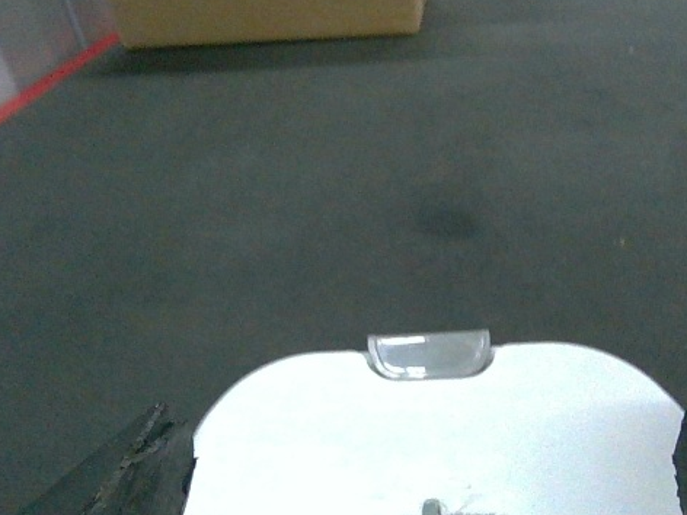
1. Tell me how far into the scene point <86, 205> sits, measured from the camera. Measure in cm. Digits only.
54.2
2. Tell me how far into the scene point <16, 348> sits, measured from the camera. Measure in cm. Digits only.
38.4
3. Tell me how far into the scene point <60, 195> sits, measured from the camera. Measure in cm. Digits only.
56.6
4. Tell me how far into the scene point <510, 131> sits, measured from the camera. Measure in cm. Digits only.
56.9
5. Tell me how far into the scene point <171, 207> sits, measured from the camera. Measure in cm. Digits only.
52.0
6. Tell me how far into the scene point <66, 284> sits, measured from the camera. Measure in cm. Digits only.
43.9
